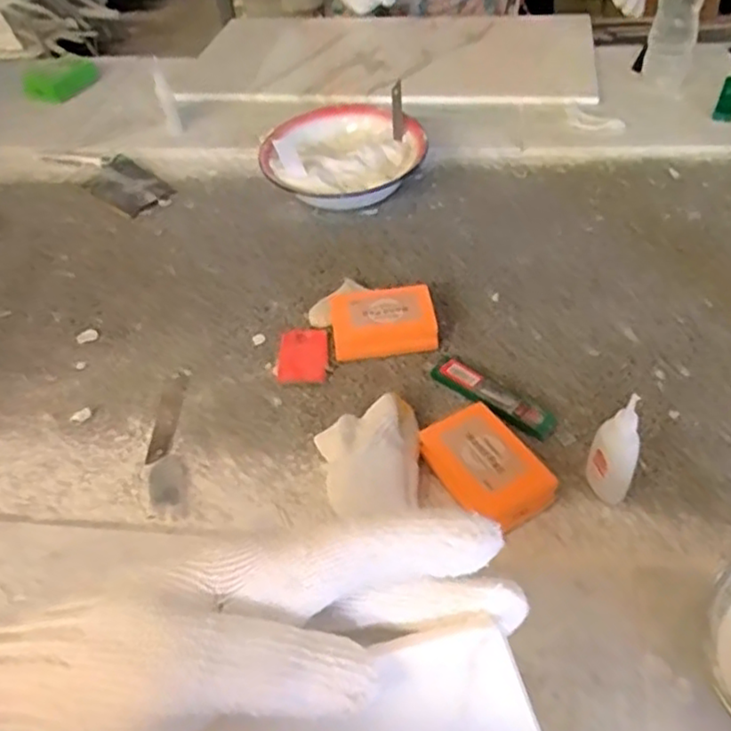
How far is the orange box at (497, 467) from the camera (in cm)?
52.3
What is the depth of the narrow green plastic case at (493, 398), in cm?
58.1
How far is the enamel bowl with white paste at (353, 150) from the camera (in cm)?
82.1
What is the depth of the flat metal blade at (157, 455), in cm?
60.7
